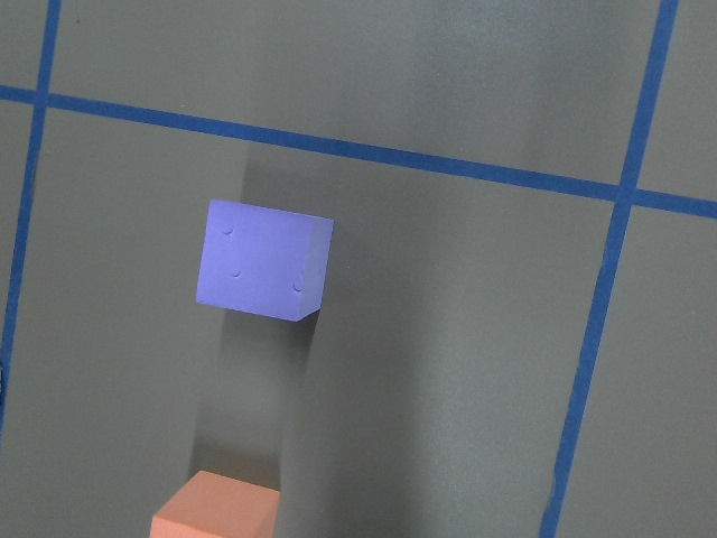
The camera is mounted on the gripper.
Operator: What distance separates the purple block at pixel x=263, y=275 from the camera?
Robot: 28.8 centimetres.
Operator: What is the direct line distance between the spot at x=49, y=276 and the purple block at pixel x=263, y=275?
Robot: I'd say 19.3 centimetres.
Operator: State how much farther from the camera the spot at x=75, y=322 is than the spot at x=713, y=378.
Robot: The gap is 6.2 centimetres.
